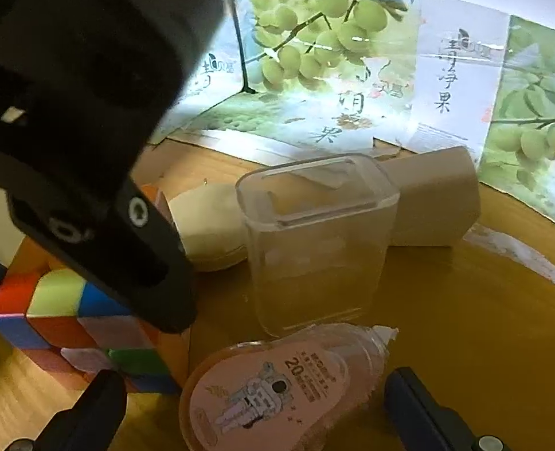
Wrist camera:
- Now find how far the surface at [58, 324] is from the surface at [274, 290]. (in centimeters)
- My estimate is 7.1 cm.
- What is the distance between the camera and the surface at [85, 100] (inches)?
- Roughly 1.3 in.
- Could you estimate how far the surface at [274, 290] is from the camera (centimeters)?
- Roughly 11.9 cm from the viewpoint.
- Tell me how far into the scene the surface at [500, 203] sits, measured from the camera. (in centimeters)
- About 18.8 cm from the camera.
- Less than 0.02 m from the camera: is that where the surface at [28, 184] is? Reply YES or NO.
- NO
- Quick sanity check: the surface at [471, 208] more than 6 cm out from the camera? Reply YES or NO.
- YES
